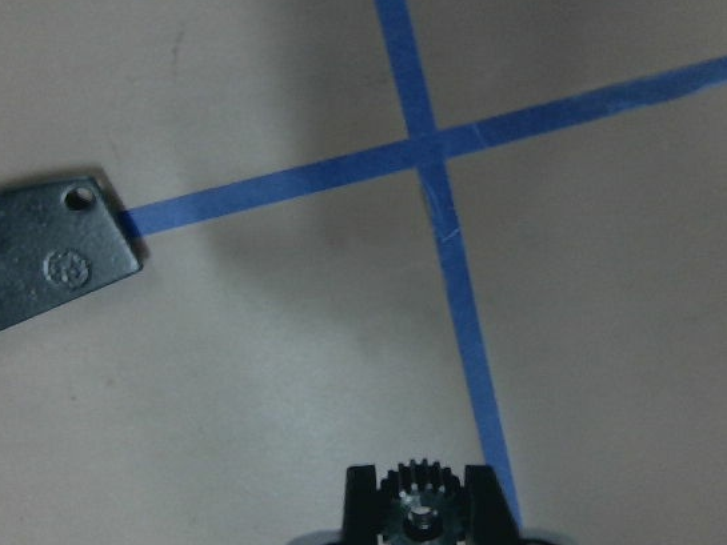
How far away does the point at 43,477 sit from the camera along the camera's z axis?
0.232 m

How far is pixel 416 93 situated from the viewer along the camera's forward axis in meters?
0.205

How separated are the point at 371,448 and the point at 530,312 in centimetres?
8.1

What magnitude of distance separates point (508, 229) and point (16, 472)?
0.203 metres

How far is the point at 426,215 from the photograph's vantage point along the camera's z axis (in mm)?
217

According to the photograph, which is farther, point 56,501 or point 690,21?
point 56,501

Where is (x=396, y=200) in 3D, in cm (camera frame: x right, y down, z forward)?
(1.2, -2.5, 21.5)

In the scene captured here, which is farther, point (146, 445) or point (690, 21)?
point (146, 445)

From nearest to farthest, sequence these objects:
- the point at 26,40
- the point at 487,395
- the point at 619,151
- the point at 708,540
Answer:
1. the point at 26,40
2. the point at 619,151
3. the point at 487,395
4. the point at 708,540

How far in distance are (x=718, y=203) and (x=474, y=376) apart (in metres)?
0.111

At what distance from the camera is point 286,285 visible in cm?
22.0

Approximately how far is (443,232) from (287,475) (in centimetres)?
11.3

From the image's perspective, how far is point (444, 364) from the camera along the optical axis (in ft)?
0.770

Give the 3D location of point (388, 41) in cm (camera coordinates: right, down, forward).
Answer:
(0.8, -7.5, 20.0)

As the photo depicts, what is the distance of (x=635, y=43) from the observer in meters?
0.207

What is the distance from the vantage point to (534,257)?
22.6 cm

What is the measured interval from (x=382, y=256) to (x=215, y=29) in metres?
0.092

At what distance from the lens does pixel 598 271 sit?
0.230 metres

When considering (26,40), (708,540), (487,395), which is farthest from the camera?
(708,540)

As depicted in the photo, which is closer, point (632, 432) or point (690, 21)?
point (690, 21)

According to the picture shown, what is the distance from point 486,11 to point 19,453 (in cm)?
22.7

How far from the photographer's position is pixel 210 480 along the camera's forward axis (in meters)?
0.240

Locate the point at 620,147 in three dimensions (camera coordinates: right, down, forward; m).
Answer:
(0.091, -0.044, 0.217)
